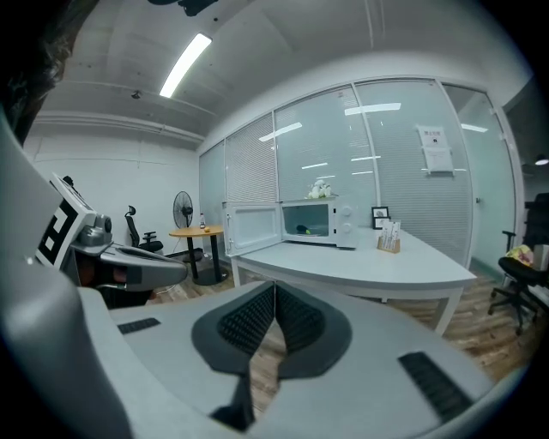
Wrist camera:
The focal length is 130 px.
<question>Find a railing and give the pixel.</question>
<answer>not visible</answer>
